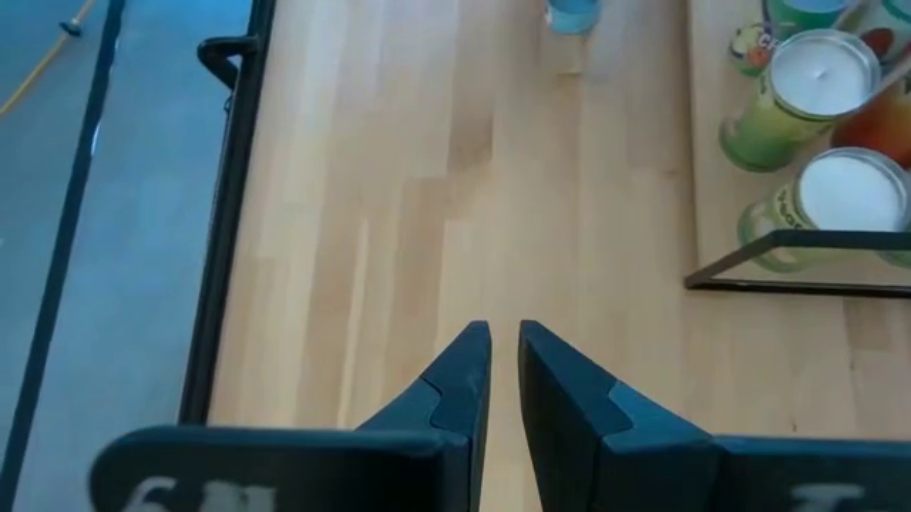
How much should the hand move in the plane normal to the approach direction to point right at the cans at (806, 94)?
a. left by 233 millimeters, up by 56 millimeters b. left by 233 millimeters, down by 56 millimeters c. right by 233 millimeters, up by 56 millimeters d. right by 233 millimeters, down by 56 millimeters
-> c.
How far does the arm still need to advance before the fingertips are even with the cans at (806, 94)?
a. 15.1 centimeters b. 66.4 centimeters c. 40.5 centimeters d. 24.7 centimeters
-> d.
